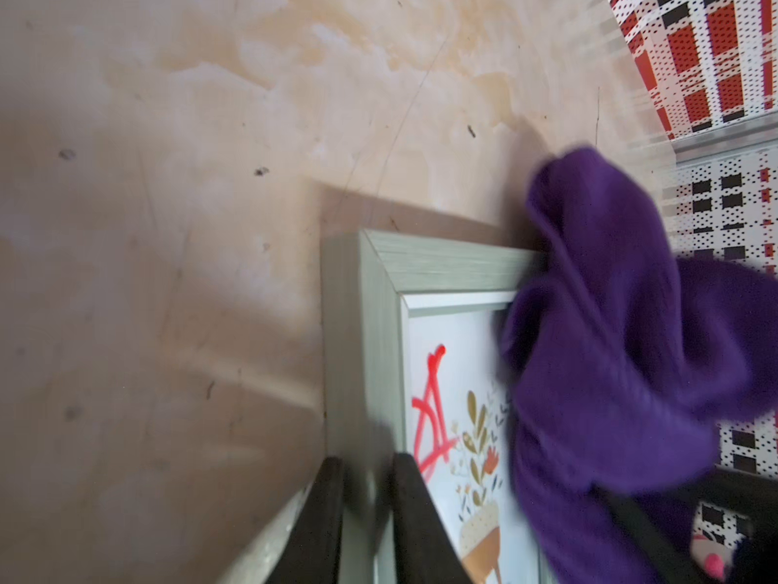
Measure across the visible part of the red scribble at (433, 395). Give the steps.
True span ≈ 4.0 cm
Opposite edges: (432, 354), (435, 463)
Apparent span = √((435 − 432)² + (463 − 354)²) = 109 px
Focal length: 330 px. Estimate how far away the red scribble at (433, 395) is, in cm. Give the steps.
Distance = focal length × true span ÷ apparent span = 330 × 4.0 ÷ 109 = 12.1 cm
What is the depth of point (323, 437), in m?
0.101
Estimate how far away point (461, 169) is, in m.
0.147
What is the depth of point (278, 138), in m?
0.093
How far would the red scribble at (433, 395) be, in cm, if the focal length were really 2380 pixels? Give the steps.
Distance = focal length × true span ÷ apparent span = 2380 × 4.0 ÷ 109 = 87.3 cm
